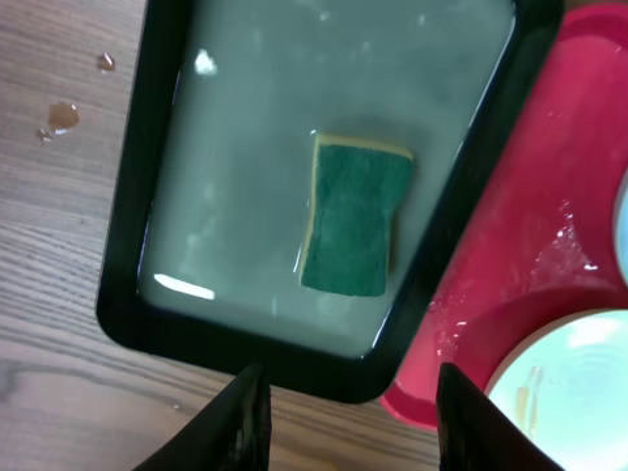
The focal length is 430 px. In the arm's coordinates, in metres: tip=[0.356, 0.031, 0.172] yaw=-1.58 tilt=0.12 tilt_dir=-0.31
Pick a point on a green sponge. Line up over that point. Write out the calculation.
Green sponge: at (360, 168)
Going straight down, the gripper lands at: (342, 205)
Offset right in the picture ≈ 0.010 m
Offset up in the picture ≈ 0.021 m
Picture right, in the arm's axes = (cos(yaw), sin(yaw)) = (cos(-1.58), sin(-1.58)) = (-0.009, -1.000)
Picture up, in the arm's axes = (-sin(yaw), cos(yaw)) = (1.000, -0.009)
Move = offset right * picture right + offset up * picture up = 0.010 * (-0.009, -1.000) + 0.021 * (1.000, -0.009) = (0.021, -0.010) m
Target = tip + move = (0.356, 0.031) + (0.021, -0.010) = (0.377, 0.021) m
Distance to move = sqrt(0.021^2 + (-0.010)^2) = 0.023 m
Lined up to begin with (within 0.02 m)? 0.023 >= 0.02, so no
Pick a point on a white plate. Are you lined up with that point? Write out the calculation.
White plate: at (607, 385)
Going straight down, the gripper lands at: (342, 205)
Offset right in the picture ≈ 0.202 m
Offset up in the picture ≈ -0.148 m
Picture right, in the arm's axes = (cos(yaw), sin(yaw)) = (cos(-1.58), sin(-1.58)) = (-0.009, -1.000)
Picture up, in the arm's axes = (-sin(yaw), cos(yaw)) = (1.000, -0.009)
Move = offset right * picture right + offset up * picture up = 0.202 * (-0.009, -1.000) + (-0.148) * (1.000, -0.009) = (-0.150, -0.201) m
Target = tip + move = (0.356, 0.031) + (-0.150, -0.201) = (0.206, -0.170) m
Distance to move = sqrt((-0.150)^2 + (-0.201)^2) = 0.251 m
Lined up (within 0.02 m)? 0.251 >= 0.02, so no
